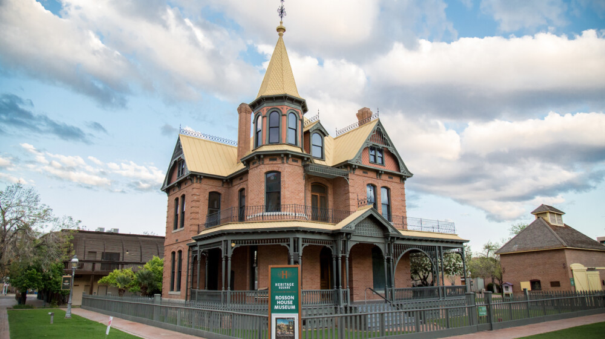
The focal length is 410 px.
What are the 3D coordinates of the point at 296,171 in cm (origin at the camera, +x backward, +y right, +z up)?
(-2244, -32, -12)

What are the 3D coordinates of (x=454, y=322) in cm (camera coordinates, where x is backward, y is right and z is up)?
(-1559, 583, -586)

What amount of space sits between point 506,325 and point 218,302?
12.7m

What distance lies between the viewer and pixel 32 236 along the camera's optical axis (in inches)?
1225

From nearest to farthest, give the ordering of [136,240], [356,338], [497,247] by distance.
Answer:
[356,338], [136,240], [497,247]

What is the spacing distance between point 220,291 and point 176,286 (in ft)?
27.0

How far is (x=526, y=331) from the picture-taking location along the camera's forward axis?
16047 millimetres

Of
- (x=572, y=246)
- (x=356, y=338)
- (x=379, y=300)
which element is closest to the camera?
(x=356, y=338)

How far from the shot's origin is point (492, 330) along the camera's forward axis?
53.5ft

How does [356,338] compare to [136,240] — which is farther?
[136,240]

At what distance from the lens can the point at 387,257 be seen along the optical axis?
21.6 metres

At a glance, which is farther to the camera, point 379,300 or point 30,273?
point 30,273

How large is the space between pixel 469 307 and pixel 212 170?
55.2ft

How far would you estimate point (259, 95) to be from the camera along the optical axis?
2361 centimetres

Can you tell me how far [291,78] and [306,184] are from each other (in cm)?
637

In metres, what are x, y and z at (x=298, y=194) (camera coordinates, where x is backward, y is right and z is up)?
(-22.16, -0.21, -1.37)

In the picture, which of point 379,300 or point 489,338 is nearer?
point 489,338

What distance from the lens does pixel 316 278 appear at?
21.5m

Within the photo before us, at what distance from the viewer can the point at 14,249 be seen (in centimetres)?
3031

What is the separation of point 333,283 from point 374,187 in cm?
721

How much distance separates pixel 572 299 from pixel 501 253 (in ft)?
49.6

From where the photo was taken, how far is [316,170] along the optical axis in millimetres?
22500

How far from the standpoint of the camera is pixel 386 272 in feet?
69.4
